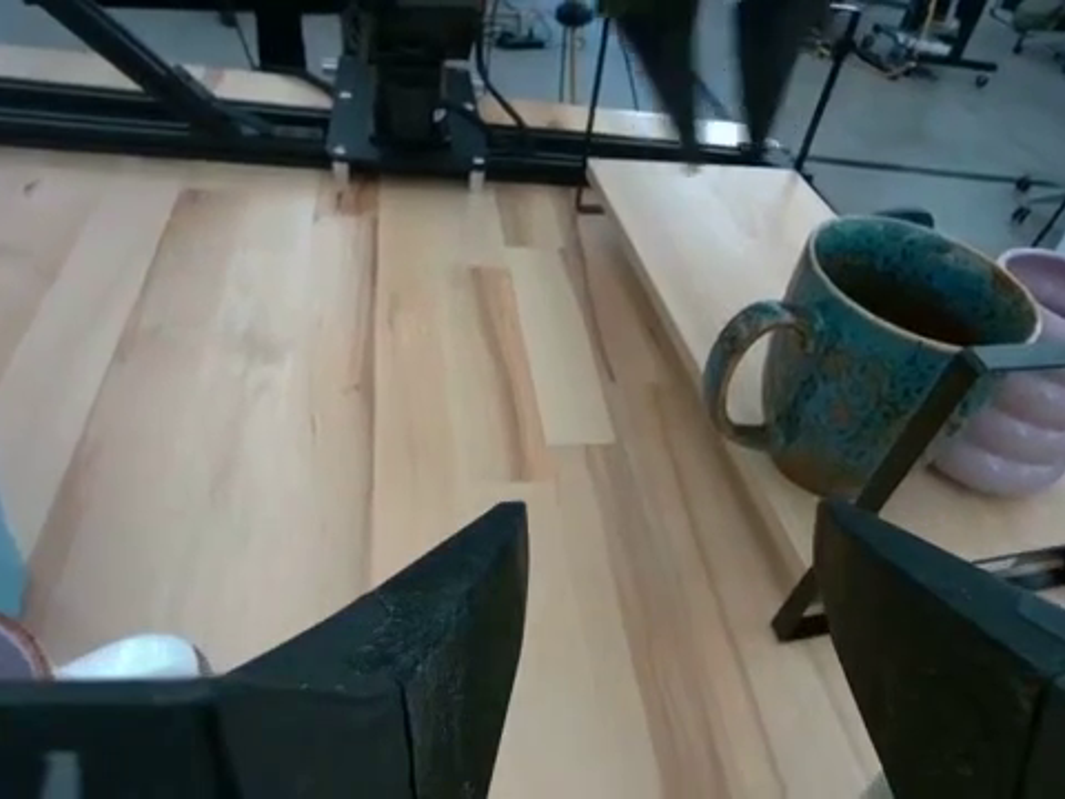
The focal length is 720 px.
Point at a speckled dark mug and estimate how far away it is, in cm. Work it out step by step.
Position in the image: (899, 298)
Opposite edges: (759, 450), (961, 247)
Span in the image = √((961 - 759)² + (450 - 247)²) = 286 px
Physical span ≈ 13.2 cm
Depth = focal length · physical span / span in the image = 720 · 13.2 / 286 = 33.2 cm
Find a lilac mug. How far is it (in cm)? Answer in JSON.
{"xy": [1008, 453], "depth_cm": 35.4}
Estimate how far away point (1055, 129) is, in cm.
388.5
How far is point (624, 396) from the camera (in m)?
0.45
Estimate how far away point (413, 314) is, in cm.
47.2
